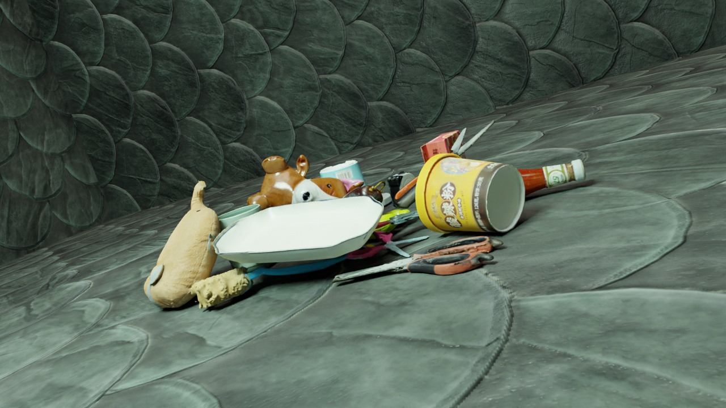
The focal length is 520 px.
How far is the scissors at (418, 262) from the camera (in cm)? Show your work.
Edges: (334, 282), (488, 236)
Real size across the line of sight ~ 20.3 cm
Size in the image = sqrt((488 - 334)**2 + (282 - 236)**2) = 161 px
Depth = focal length * real size / size in the image = 520 * 20.3 / 161 = 65.6 cm
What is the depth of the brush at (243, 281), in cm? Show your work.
Edges: (198, 306), (346, 255)
Real size across the line of sight ~ 23.5 cm
Size in the image = sqrt((346 - 198)**2 + (306 - 255)**2) = 157 px
Depth = focal length * real size / size in the image = 520 * 23.5 / 157 = 77.8 cm
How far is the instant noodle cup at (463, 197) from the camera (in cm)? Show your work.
Edges: (415, 193), (525, 193)
Real size across the line of sight ~ 15.6 cm
Size in the image = 525 - 415 = 110 px
Depth = focal length * real size / size in the image = 520 * 15.6 / 110 = 73.7 cm
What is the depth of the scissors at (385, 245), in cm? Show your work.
Edges: (346, 257), (428, 236)
Real size across the line of sight ~ 12.6 cm
Size in the image = sqrt((428 - 346)**2 + (257 - 236)**2) = 85 px
Depth = focal length * real size / size in the image = 520 * 12.6 / 85 = 77.1 cm
